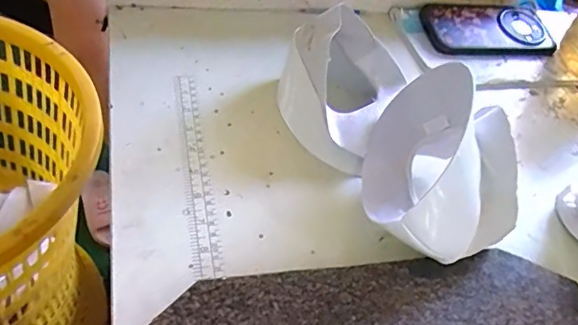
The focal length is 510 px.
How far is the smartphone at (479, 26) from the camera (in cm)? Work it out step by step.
Edges: (423, 29), (547, 29)
Real size across the line of sight ~ 15.4 cm
Size in pixels = 547 - 423 = 124 px
Distance = focal length * real size / size in pixels = 510 * 15.4 / 124 = 63.3 cm
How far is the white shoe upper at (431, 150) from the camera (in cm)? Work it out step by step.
Edges: (446, 63), (446, 263)
Real size across the line of sight ~ 15.9 cm
Size in pixels = 263 - 63 = 200 px
Distance = focal length * real size / size in pixels = 510 * 15.9 / 200 = 40.5 cm
